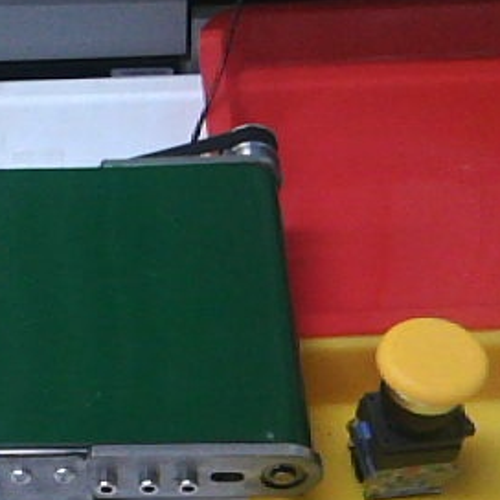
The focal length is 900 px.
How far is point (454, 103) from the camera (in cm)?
52.8
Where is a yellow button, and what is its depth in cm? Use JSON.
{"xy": [431, 361], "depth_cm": 31.8}
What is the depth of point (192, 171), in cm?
39.4
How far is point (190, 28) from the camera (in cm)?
54.5
